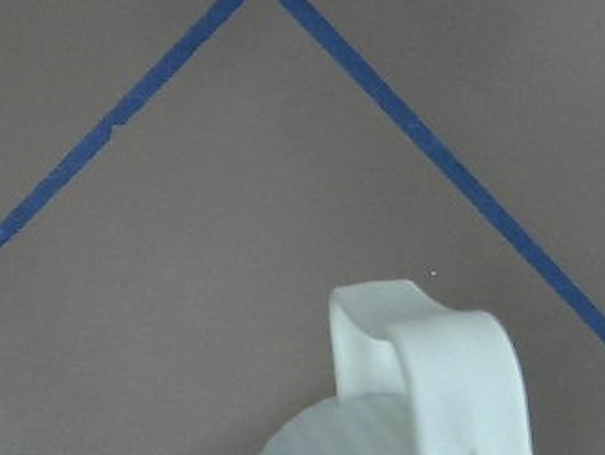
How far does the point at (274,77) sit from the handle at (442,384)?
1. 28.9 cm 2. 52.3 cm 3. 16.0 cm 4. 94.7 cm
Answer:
1
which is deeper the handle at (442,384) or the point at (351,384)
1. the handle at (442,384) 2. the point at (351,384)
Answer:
2
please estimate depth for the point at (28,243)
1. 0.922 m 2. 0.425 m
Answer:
2
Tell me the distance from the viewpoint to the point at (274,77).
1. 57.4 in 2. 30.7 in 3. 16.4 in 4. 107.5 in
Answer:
3
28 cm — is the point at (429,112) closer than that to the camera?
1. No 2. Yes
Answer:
1
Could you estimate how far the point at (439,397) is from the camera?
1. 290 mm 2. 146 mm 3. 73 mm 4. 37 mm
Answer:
2
